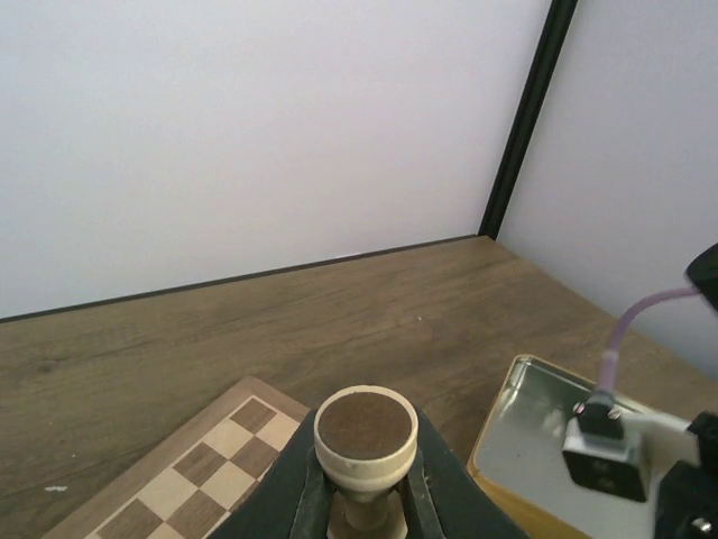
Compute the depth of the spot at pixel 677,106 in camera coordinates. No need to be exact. 62 cm.
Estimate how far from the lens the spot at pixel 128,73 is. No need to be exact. 46 cm.
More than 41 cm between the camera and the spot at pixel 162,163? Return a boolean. True
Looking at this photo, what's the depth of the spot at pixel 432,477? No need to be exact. 6 cm.
